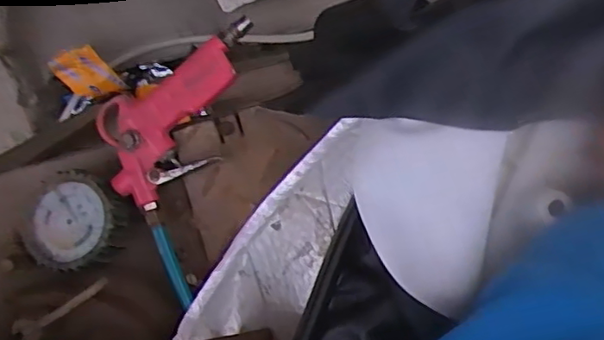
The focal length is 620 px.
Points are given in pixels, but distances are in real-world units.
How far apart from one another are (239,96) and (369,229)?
707 mm

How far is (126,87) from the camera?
0.97 m

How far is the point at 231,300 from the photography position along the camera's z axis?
0.43m

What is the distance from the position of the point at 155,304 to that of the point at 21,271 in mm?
95

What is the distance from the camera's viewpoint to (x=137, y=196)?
42.9 centimetres

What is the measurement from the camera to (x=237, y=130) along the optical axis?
43.7 cm

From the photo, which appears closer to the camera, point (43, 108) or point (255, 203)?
point (255, 203)

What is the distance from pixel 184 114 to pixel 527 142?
230 mm

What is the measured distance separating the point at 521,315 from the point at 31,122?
0.88 metres

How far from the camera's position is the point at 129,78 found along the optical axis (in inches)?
39.68

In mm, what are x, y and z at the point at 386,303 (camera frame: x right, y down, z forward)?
(48, 76, 349)

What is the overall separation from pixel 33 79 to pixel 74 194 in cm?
62.7

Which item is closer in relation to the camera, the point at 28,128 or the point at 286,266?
the point at 286,266

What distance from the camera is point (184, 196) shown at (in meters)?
0.45

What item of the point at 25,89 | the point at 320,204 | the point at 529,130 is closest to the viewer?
the point at 529,130

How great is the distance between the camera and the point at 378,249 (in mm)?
339

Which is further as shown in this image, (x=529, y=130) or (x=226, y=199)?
(x=226, y=199)

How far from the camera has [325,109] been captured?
1.208 ft

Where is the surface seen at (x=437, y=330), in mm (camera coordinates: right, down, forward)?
(73, 87, 334)

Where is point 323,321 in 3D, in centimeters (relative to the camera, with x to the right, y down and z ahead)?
(1.3, 9.0, 36.5)

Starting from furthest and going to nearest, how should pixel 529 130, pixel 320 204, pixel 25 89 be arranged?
pixel 25 89 → pixel 320 204 → pixel 529 130

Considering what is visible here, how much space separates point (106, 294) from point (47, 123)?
64.1 centimetres

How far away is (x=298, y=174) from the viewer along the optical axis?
430mm
